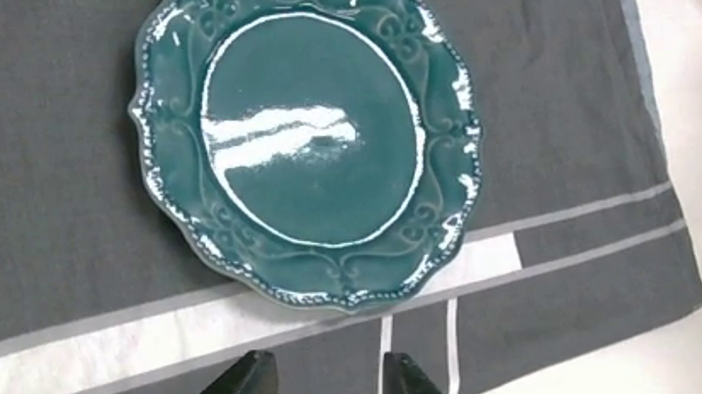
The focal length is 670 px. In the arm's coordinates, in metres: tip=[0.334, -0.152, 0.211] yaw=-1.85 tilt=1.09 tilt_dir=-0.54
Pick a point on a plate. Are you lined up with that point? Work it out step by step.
Plate: pixel (303, 107)
Where the gripper would land if lowered vertically: (164, 374)
Error right in the picture ≈ 0.070 m
Error up in the picture ≈ 0.145 m
Picture right, in the arm's axes = (cos(yaw), sin(yaw)) = (cos(-1.85), sin(-1.85)) = (-0.276, -0.961)
Picture up, in the arm's axes = (-sin(yaw), cos(yaw)) = (0.961, -0.276)
Move = error right * picture right + error up * picture up = 0.070 * (-0.276, -0.961) + 0.145 * (0.961, -0.276) = (0.120, -0.107) m
Goal = tip + move = (0.334, -0.152) + (0.120, -0.107) = (0.454, -0.259) m
Distance to move = sqrt(0.120^2 + (-0.107)^2) = 0.161 m
Lined up (within 0.02 m)? 0.161 >= 0.02, so no
